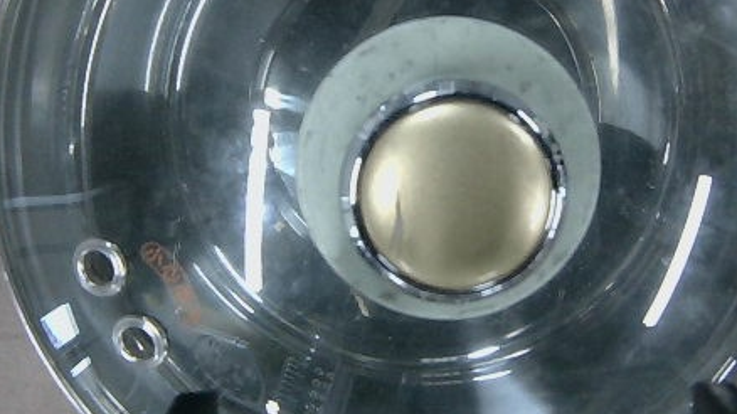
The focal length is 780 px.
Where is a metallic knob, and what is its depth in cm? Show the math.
Position in the image: (455, 196)
Edge pixels: (378, 136), (535, 251)
Span in the image = √((535 - 378)² + (251 - 136)²) = 195 px
True span ≈ 3.8 cm
Depth = focal length · true span / span in the image = 780 · 3.8 / 195 = 15.2 cm
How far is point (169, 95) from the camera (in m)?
0.264
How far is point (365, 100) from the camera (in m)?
0.173
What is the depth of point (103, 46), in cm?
22.6
